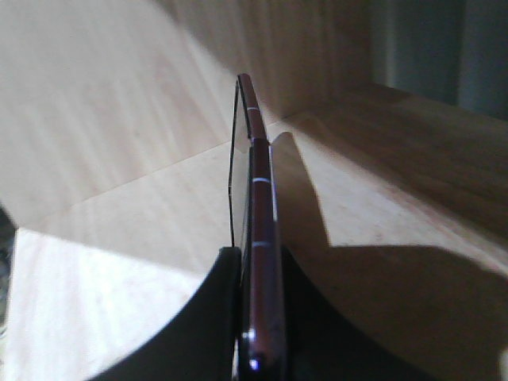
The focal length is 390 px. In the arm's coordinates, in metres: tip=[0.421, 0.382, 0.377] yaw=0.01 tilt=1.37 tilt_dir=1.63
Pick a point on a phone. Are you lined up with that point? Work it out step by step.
Phone: pixel (261, 239)
Going straight down, the gripper lands at: (255, 276)
Offset right in the image ≈ 0.008 m
Offset up in the image ≈ -0.016 m (as if seen from straight overhead; perspective puts the point's pixel above the landing spot)
Image right, in the arm's axes = (cos(yaw), sin(yaw)) = (cos(0.01), sin(0.01)) = (1.000, 0.010)
Image up, in the arm's axes = (-sin(yaw), cos(yaw)) = (-0.010, 1.000)
Move = offset right × image right + offset up × image up = 0.008 × (1.000, 0.010) + (-0.016) × (-0.010, 1.000) = (0.008, -0.016) m
Target = tip + move = (0.421, 0.382) + (0.008, -0.016) = (0.429, 0.366) m
Length of the move = √(0.008² + (-0.016)²) = 0.018 m
Lined up (within 0.02 m)? 0.018 < 0.02, so yes
